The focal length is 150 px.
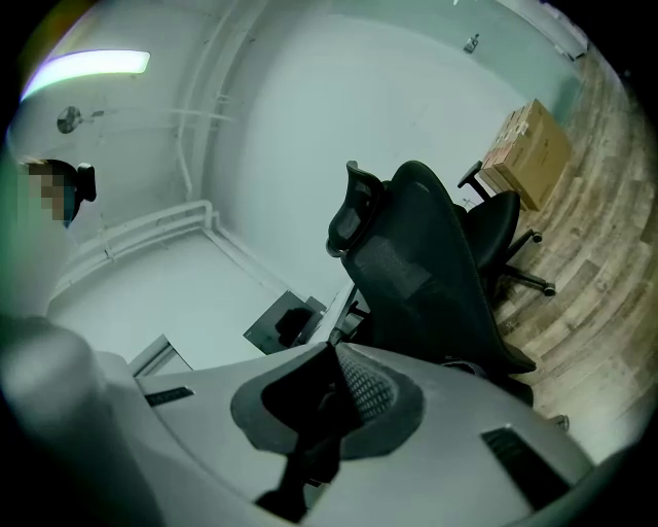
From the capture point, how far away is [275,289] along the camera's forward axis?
1772 millimetres

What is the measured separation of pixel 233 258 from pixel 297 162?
1402 mm

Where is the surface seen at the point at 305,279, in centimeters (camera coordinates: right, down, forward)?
(-29.8, 17.5, 189.1)

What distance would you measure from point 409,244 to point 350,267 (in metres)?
0.333

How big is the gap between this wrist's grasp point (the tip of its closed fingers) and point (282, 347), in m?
1.298

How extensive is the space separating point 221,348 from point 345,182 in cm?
187.8

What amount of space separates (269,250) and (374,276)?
1676 mm

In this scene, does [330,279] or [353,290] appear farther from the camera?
[330,279]

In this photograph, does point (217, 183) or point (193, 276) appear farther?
point (217, 183)

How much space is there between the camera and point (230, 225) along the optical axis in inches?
79.64

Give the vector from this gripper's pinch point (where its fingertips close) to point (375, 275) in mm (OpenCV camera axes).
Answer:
(170, -17, 433)

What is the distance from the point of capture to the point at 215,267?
1.621m

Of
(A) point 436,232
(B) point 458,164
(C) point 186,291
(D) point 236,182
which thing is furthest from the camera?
(D) point 236,182

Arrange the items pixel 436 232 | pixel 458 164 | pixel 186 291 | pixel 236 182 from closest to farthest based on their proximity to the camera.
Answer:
1. pixel 436 232
2. pixel 458 164
3. pixel 186 291
4. pixel 236 182

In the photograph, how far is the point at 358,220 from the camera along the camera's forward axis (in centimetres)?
53.2

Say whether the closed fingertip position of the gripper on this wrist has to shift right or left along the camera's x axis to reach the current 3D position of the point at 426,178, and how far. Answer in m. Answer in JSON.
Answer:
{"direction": "right", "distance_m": 0.202}

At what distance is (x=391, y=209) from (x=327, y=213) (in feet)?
4.028

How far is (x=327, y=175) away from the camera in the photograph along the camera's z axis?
1390 millimetres

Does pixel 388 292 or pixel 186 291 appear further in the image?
pixel 186 291

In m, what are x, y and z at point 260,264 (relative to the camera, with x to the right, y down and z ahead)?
(-0.913, -0.017, 1.940)

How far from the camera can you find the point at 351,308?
146.0cm

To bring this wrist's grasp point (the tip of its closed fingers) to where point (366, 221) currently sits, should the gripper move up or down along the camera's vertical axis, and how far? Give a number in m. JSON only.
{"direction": "up", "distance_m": 0.197}

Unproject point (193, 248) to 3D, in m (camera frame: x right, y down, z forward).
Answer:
(-1.763, -0.217, 1.623)

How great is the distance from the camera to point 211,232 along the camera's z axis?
1871mm

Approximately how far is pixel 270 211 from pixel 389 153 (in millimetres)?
1396

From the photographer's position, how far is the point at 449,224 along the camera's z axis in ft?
0.843

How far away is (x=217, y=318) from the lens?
1.248 meters
